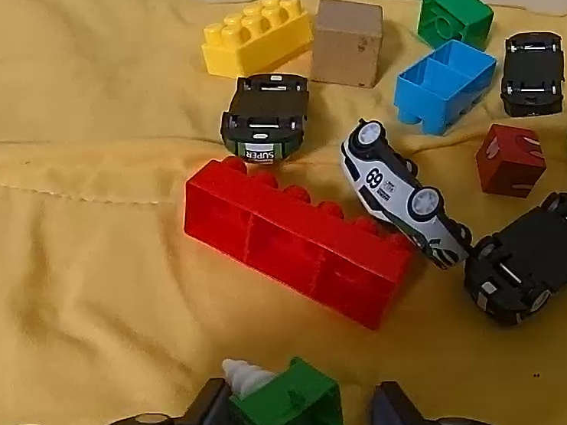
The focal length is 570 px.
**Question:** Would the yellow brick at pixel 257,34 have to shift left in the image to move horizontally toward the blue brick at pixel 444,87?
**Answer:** no

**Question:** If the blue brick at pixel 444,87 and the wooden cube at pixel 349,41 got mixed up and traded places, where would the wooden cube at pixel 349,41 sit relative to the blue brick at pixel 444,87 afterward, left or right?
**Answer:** right

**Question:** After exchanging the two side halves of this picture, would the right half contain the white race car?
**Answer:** no

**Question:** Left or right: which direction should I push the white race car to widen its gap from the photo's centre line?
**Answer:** right

